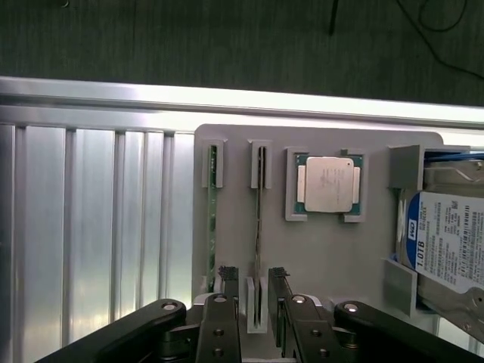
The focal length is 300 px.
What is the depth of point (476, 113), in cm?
25.3
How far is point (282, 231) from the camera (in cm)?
24.2
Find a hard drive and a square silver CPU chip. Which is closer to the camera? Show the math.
Hard drive: pixel (441, 218), depth ≈ 19.2 cm
Square silver CPU chip: pixel (325, 179), depth ≈ 22.9 cm
Compare the depths: 19.2 < 22.9
Closer to the camera: hard drive
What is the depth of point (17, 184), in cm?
24.5
